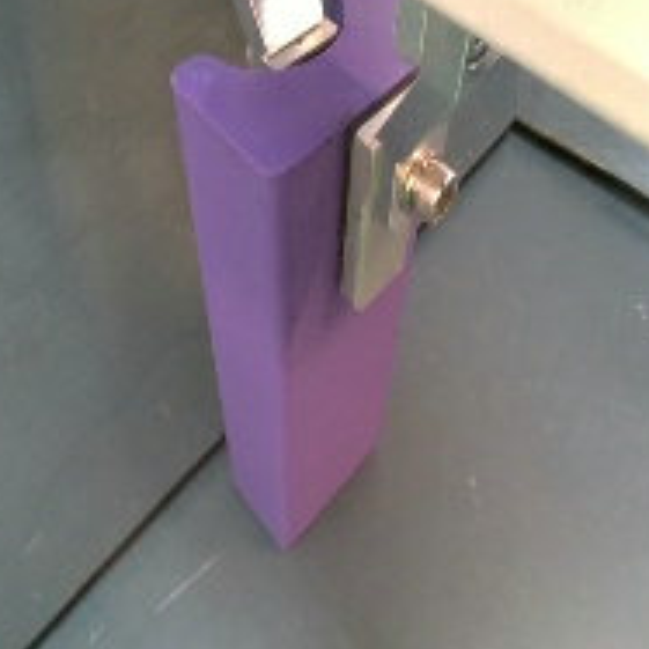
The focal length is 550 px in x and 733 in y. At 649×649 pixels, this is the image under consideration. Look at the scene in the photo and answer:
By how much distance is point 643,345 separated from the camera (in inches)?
10.79

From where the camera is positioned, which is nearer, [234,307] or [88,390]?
[234,307]

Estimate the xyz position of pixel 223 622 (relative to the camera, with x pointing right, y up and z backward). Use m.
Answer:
(-0.040, -0.089, -0.210)

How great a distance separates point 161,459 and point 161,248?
68 millimetres

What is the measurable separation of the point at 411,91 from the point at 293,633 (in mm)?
159

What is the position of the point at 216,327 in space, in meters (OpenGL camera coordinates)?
(-0.037, -0.001, -0.188)

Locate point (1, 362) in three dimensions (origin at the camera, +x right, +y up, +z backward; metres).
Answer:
(-0.120, -0.011, -0.195)

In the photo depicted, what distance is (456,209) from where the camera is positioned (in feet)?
1.063

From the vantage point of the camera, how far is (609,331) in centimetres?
27.9

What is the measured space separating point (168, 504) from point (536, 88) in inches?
11.53

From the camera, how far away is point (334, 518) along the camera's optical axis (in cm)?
23.1

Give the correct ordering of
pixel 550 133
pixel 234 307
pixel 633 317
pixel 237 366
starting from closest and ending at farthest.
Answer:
pixel 234 307 < pixel 237 366 < pixel 633 317 < pixel 550 133

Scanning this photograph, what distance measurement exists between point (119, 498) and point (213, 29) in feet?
0.520

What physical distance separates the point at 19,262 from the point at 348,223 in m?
0.132

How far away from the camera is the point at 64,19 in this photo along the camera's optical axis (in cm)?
20.9

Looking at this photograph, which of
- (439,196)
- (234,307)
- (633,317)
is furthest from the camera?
(633,317)

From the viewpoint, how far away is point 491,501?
23.5 cm

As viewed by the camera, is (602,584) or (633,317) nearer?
(602,584)

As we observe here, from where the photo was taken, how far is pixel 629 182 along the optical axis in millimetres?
320

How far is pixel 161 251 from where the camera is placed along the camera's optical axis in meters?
0.229

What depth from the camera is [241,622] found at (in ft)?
0.692

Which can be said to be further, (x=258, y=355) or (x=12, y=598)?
(x=12, y=598)

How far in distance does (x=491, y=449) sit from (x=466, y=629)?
0.207 feet
